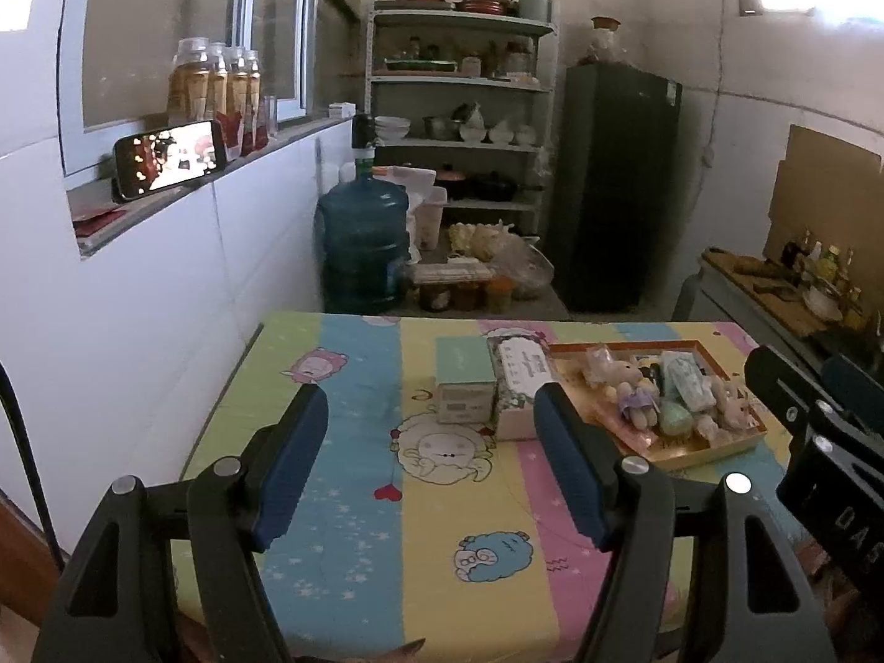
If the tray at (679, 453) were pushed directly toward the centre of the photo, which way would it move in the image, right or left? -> left
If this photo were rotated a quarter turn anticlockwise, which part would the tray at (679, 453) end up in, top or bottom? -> top
